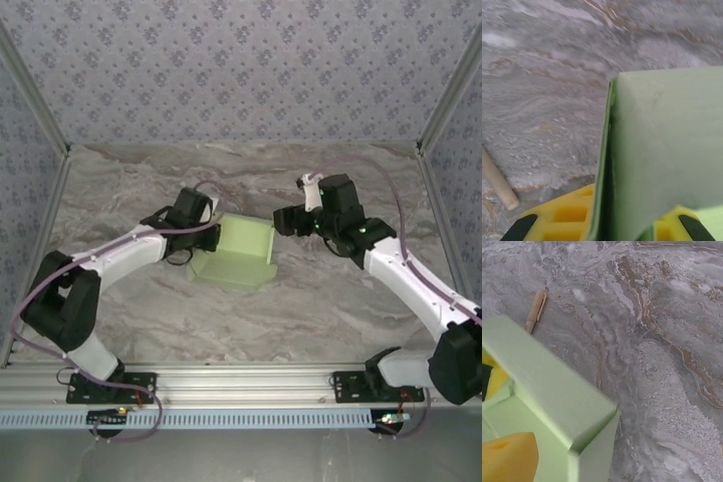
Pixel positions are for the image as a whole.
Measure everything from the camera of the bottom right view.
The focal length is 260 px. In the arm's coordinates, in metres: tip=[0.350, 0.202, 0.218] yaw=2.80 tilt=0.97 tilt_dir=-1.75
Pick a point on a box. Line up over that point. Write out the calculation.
Box: pixel (538, 380)
Spot straight below the gripper: (676, 470)
Gap right in the picture ~ -0.071 m
Gap up in the picture ~ 0.047 m
Picture right, in the arm's axes = (cos(yaw), sin(yaw)) = (cos(2.80), sin(2.80)) = (-0.942, 0.335)
Picture up, in the arm's axes = (-sin(yaw), cos(yaw)) = (-0.335, -0.942)
Move = gap right * picture right + gap up * picture up = -0.071 * (-0.942, 0.335) + 0.047 * (-0.335, -0.942) = (0.051, -0.068) m
Target = tip + move = (0.350, 0.202) + (0.051, -0.068) = (0.401, 0.134) m
Distance to move = sqrt(0.051**2 + (-0.068)**2) = 0.085 m
Lined up already (within 0.02 m)? 0.085 >= 0.02, so no
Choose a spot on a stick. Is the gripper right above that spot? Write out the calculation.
Stick: pixel (535, 310)
Spot straight below the gripper: (676, 470)
Gap right in the picture ~ -0.190 m
Gap up in the picture ~ 0.229 m
Picture right, in the arm's axes = (cos(yaw), sin(yaw)) = (cos(2.80), sin(2.80)) = (-0.942, 0.335)
Picture up, in the arm's axes = (-sin(yaw), cos(yaw)) = (-0.335, -0.942)
Move = gap right * picture right + gap up * picture up = -0.190 * (-0.942, 0.335) + 0.229 * (-0.335, -0.942) = (0.102, -0.279) m
Target = tip + move = (0.350, 0.202) + (0.102, -0.279) = (0.452, -0.077) m
Distance to move = sqrt(0.102**2 + (-0.279)**2) = 0.297 m
Lined up (within 0.02 m)? 0.297 >= 0.02, so no
